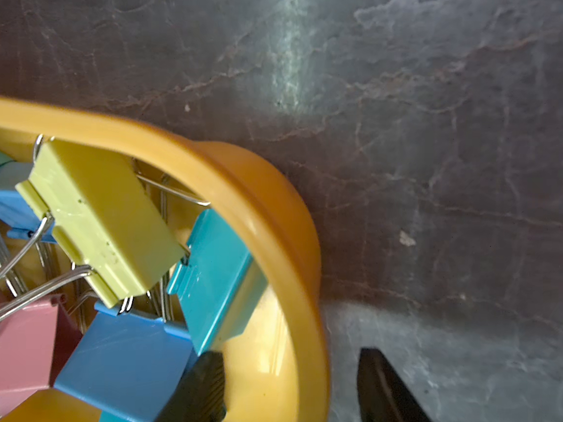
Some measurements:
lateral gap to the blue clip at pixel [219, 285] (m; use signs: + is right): -0.023
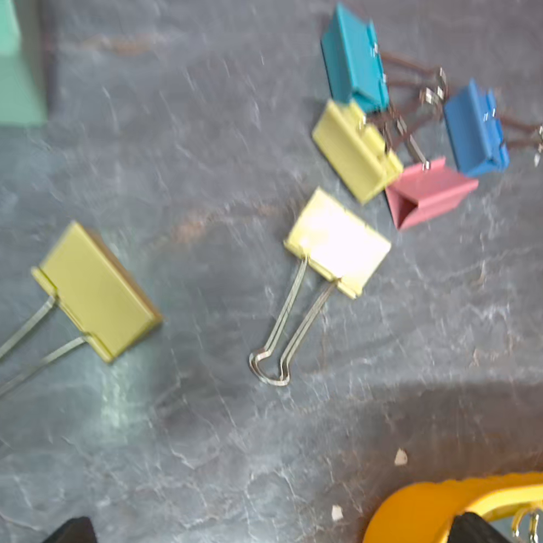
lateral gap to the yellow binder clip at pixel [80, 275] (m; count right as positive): -0.085
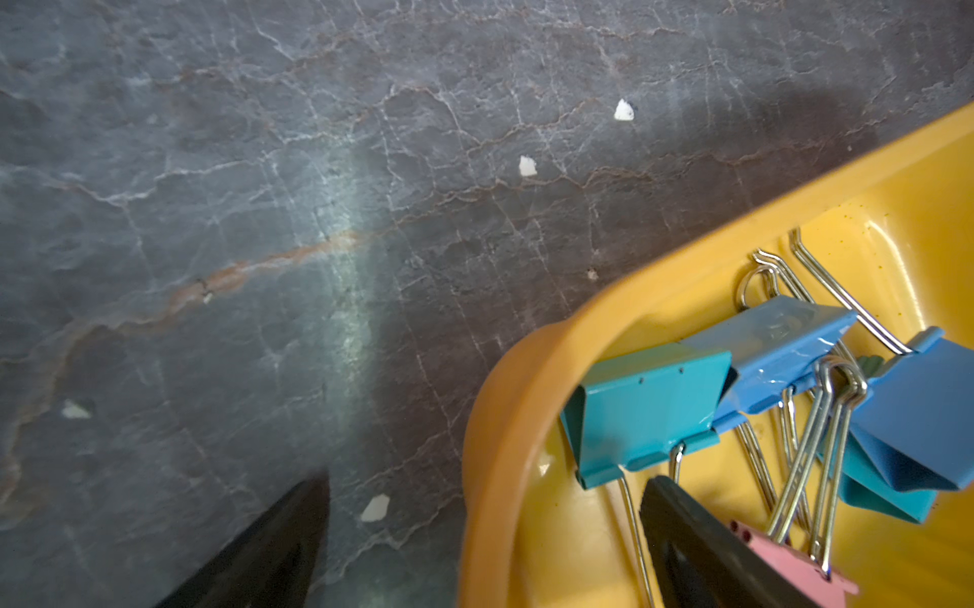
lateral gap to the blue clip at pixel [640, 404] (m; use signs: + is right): +0.045
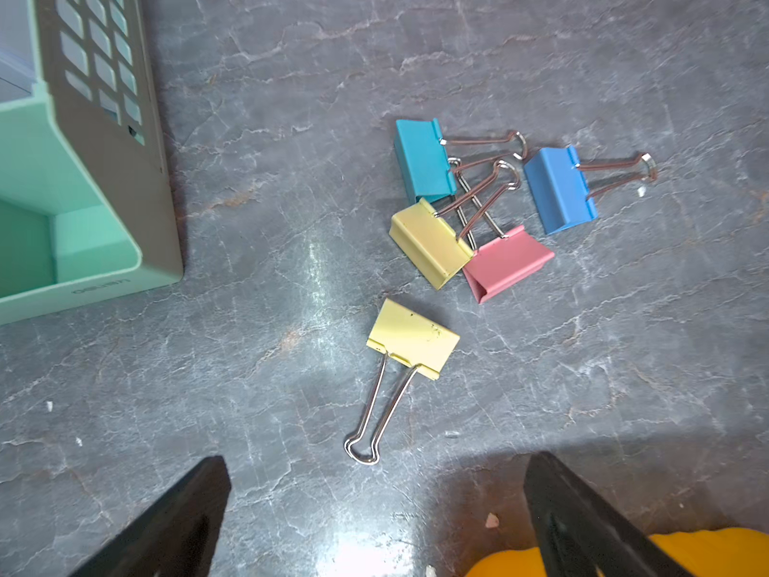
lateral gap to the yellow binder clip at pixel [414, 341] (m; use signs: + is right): +0.023
